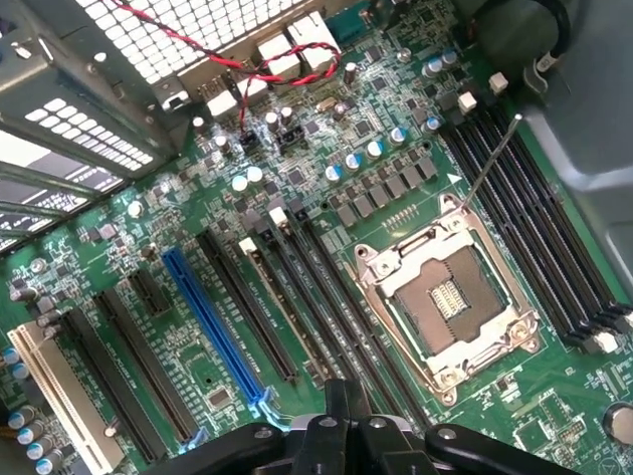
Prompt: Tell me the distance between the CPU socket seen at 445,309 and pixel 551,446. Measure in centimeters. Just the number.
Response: 10.0

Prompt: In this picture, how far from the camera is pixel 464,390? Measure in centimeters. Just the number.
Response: 22.1

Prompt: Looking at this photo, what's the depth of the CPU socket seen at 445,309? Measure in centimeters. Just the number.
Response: 22.2

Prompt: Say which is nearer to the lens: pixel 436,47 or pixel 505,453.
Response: pixel 505,453

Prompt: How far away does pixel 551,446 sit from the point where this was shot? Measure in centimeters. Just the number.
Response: 22.3

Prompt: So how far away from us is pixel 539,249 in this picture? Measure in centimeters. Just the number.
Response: 22.3

